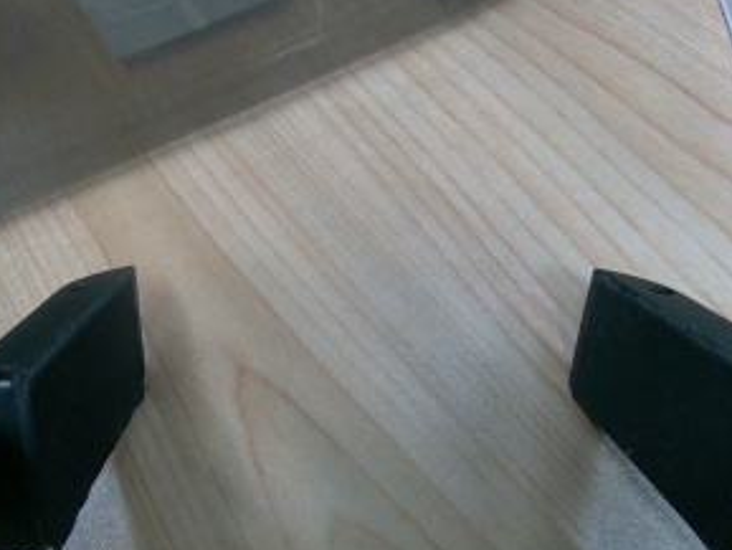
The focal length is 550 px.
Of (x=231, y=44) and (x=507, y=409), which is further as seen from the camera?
(x=231, y=44)

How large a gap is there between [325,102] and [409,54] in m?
0.028

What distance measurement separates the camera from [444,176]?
0.411ft

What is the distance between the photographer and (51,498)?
6.0 centimetres

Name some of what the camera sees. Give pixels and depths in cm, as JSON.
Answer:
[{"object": "bin", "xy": [82, 87], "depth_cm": 12.9}]

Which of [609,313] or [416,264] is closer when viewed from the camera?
[609,313]

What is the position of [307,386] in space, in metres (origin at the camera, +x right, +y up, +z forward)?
(-0.011, -0.020, 0.100)

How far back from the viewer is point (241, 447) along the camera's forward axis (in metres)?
0.093

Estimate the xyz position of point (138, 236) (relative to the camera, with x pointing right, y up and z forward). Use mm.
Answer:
(-48, 8, 111)

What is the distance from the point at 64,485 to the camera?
0.063 meters

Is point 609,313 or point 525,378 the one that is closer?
point 609,313

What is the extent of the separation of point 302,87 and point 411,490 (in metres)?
0.095

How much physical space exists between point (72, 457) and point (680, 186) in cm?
13.1

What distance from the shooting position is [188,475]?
0.090 m

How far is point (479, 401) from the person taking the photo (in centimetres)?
10.2

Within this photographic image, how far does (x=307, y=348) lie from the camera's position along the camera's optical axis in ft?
0.339

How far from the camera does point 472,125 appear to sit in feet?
0.437

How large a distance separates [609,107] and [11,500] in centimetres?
14.4
